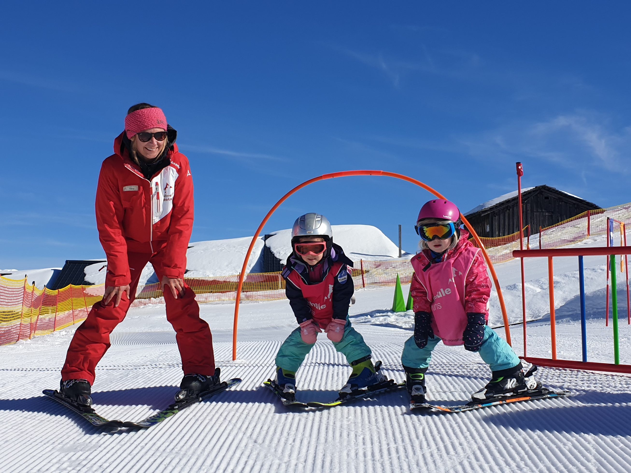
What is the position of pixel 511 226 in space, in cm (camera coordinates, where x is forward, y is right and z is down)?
(3475, 1347, -71)

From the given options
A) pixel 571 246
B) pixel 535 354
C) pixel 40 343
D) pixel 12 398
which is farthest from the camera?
pixel 571 246

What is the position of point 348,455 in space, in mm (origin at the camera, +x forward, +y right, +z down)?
(2332, 154, 1012)

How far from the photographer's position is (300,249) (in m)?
3.35

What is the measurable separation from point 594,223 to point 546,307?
18618 mm

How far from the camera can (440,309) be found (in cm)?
313

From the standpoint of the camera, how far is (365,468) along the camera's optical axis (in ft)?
7.13

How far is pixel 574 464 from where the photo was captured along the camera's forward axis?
2113 millimetres

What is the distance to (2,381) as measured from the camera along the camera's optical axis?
4.22 m

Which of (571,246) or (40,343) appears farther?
(571,246)

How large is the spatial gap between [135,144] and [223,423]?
6.10ft

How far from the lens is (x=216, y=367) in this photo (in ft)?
12.9

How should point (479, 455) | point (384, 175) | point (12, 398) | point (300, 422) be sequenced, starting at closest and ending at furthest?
point (479, 455), point (300, 422), point (12, 398), point (384, 175)

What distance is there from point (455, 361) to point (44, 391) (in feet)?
10.7

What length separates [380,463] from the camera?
2215 millimetres

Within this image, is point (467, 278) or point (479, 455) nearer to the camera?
point (479, 455)

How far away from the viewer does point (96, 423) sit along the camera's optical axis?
276 centimetres

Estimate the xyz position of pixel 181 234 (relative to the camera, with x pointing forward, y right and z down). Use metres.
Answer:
(3.41, -0.91, -0.01)

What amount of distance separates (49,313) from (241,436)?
1387 centimetres

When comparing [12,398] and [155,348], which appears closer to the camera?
[12,398]

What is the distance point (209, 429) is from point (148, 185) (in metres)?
1.58

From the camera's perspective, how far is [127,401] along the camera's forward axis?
3.35 metres

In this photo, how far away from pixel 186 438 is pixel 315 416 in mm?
739
